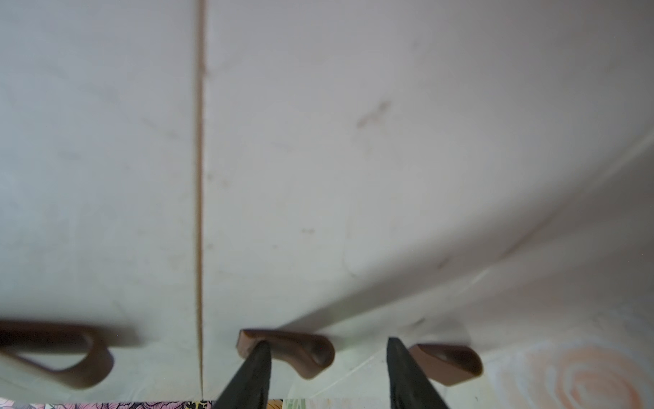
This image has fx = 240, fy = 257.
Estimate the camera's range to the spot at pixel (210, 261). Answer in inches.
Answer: 2.5 inches, roughly.
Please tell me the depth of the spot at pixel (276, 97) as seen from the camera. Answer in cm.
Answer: About 3.9 centimetres from the camera.
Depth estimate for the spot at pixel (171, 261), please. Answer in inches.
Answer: About 2.4 inches.
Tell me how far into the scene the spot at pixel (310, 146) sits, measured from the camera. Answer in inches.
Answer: 1.7 inches or so.
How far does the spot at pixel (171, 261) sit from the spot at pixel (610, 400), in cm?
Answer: I get 16.1 centimetres.
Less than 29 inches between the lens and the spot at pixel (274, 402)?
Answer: Yes.
